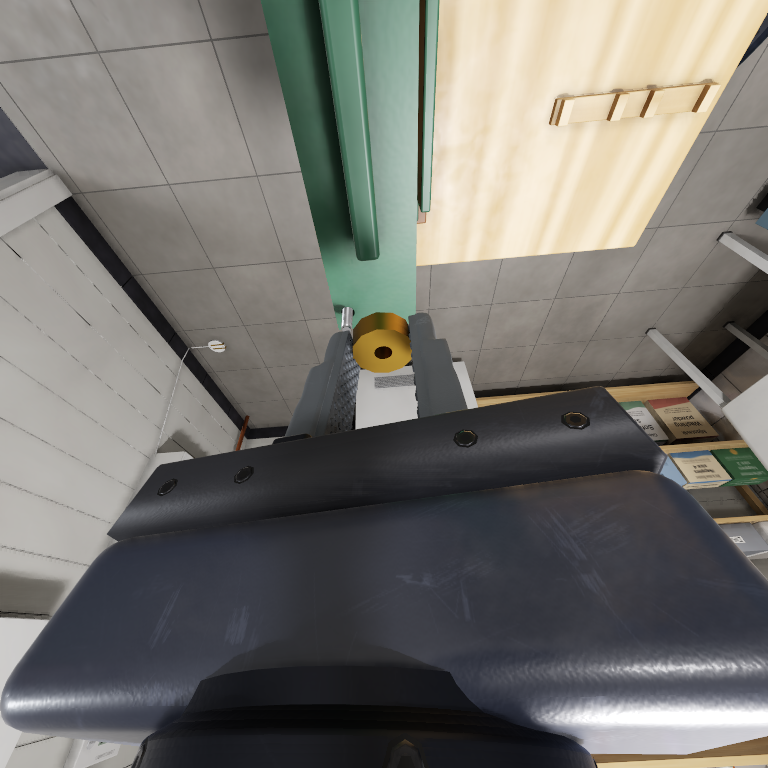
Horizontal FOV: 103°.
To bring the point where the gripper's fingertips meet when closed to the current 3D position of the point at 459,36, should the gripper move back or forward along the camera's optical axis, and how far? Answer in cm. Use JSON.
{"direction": "forward", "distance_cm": 11.1}

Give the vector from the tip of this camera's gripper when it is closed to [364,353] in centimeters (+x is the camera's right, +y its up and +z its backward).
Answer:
(-0.9, -0.8, 0.9)

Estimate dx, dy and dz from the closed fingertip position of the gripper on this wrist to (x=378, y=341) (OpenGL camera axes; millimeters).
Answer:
(-2, -3, 15)

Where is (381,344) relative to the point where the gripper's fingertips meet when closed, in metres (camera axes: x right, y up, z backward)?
(-0.001, -0.004, 0.013)

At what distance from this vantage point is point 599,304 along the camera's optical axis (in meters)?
1.48

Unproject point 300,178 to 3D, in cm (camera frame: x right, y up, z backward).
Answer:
(-28.2, 69.3, -102.0)

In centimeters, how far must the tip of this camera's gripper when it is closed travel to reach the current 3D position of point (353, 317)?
8.9

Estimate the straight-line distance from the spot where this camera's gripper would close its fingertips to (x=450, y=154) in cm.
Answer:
29.6

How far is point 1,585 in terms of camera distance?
774 mm

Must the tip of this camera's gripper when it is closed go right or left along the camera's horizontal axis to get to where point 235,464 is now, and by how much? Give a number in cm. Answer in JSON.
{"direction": "left", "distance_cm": 3.6}

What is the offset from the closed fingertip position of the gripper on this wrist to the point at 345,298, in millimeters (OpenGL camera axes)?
(-28, 40, -67)

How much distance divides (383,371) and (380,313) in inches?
1.20

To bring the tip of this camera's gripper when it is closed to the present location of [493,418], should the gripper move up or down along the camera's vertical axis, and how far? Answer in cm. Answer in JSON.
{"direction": "down", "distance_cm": 3.0}

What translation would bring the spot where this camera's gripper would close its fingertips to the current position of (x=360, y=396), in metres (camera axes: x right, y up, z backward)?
(-0.121, -0.087, -1.401)

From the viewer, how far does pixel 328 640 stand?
1.57 inches

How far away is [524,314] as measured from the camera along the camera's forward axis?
1503 millimetres

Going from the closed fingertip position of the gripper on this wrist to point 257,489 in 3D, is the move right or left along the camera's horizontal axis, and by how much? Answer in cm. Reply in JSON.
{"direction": "left", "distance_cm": 2.7}

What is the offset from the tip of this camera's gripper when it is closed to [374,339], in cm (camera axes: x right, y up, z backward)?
(-0.4, -0.2, 1.6)

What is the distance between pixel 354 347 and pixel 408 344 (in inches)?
1.00

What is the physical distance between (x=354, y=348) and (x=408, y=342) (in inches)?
1.00
